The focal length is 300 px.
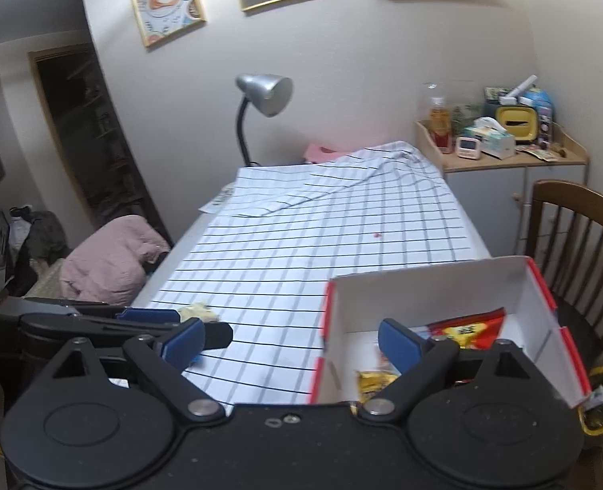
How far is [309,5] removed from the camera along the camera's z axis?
2.691 feet

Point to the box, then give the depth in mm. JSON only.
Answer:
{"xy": [438, 295], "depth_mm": 367}

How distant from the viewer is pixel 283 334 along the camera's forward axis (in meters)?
0.464

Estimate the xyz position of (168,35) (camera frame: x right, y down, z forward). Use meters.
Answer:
(-0.536, -0.863, 0.900)

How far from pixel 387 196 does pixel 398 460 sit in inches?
30.55

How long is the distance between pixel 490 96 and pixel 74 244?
2.652 meters

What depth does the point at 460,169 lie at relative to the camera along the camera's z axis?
76.0 centimetres

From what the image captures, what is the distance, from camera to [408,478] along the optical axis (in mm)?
36

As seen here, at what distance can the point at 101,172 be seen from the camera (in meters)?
2.895

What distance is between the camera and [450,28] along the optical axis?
77.2 cm

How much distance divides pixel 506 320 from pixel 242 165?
112.3 centimetres

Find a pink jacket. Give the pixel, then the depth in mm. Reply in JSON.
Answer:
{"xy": [110, 260], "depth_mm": 1031}

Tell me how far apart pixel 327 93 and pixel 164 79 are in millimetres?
693

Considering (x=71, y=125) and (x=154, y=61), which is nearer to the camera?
(x=154, y=61)

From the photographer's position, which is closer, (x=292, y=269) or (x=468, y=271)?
(x=468, y=271)

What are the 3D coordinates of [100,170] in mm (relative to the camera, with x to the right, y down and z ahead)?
(-2396, -918, 2896)

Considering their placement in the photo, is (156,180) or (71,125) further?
(71,125)

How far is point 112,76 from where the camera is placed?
102.3 centimetres

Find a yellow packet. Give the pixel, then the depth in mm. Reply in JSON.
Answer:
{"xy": [374, 380], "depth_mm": 325}

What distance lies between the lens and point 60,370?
5.9cm
